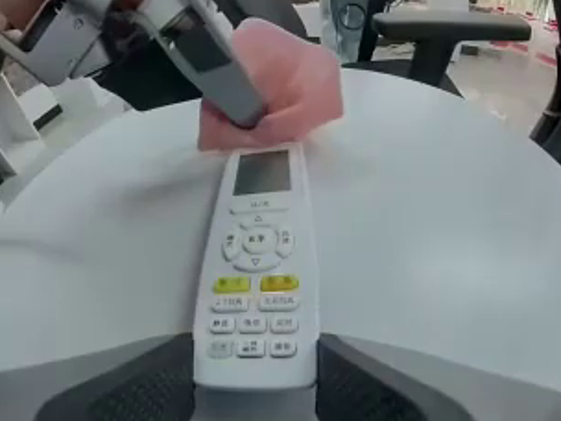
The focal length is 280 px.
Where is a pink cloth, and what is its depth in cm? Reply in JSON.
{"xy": [274, 100], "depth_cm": 18.8}
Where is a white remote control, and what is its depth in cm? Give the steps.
Position in the image: (257, 270)
Opposite edges: (202, 268), (316, 268)
Size in the image = 316 - 202 = 114 px
Real size ≈ 5.2 cm
Distance from the camera = focal length * real size / size in the image = 280 * 5.2 / 114 = 12.8 cm
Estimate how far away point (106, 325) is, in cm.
13.7
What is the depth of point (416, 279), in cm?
12.9
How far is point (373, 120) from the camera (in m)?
0.228
